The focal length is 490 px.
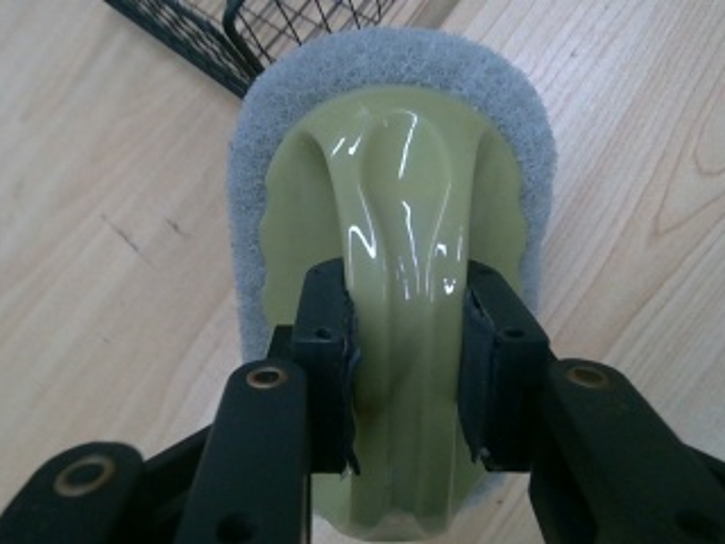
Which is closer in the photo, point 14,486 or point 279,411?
point 279,411

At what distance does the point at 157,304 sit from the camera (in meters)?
0.230

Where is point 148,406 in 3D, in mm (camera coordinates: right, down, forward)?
(-99, 62, 223)

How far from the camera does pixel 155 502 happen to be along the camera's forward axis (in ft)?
0.206

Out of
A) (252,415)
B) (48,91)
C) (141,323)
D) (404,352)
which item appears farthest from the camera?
(48,91)

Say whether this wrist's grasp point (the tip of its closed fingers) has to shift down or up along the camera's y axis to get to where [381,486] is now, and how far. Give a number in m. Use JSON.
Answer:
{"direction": "down", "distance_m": 0.032}

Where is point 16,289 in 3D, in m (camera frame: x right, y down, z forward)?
(-0.179, 0.009, 0.248)

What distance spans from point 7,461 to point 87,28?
9.03 inches

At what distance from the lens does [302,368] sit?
7.5 cm

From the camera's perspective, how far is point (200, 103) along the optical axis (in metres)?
0.241

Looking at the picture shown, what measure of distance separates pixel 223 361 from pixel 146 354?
4.0 cm

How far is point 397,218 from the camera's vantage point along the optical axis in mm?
88

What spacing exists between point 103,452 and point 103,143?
232 mm

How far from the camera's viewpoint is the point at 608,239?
0.193m

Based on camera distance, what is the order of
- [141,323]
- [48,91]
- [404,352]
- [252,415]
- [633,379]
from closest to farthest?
[252,415]
[404,352]
[633,379]
[141,323]
[48,91]

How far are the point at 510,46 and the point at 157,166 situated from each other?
17.4 centimetres

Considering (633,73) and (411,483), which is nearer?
(411,483)

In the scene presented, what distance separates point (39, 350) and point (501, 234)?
23.6 centimetres

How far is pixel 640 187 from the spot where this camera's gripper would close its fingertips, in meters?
0.135

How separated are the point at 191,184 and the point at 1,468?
16.8 centimetres

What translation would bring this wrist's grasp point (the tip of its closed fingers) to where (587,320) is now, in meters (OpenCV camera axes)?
(0.080, 0.011, 0.077)

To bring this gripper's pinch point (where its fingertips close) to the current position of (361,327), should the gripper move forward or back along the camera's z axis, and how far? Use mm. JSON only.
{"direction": "back", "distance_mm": 26}

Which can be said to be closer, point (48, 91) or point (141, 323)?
point (141, 323)

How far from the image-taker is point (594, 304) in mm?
191

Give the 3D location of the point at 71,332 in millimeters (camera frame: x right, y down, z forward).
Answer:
(-144, 30, 237)

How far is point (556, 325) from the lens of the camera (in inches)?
7.57

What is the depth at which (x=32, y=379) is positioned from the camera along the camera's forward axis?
23.8cm
